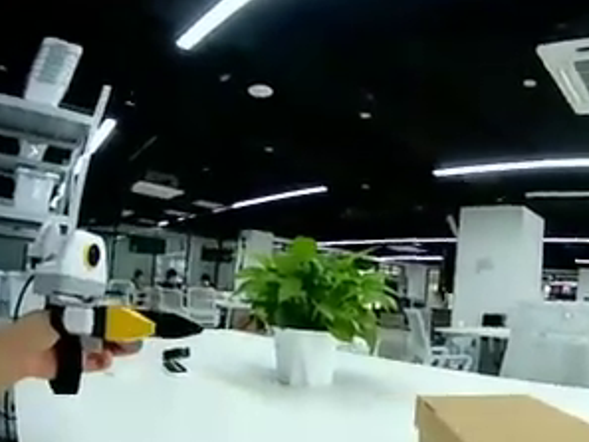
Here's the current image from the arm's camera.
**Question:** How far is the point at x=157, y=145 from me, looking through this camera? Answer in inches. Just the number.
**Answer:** 192.8

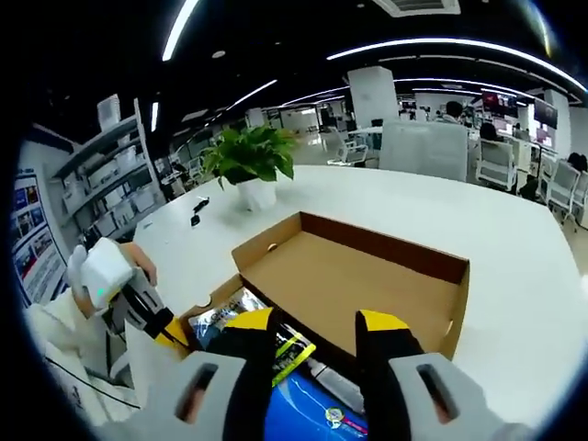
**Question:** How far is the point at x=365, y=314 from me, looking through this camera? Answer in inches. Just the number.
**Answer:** 3.7

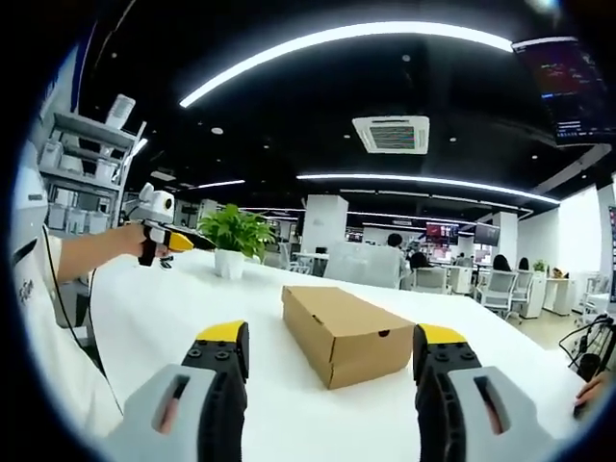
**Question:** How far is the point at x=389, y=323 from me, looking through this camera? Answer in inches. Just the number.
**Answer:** 11.3

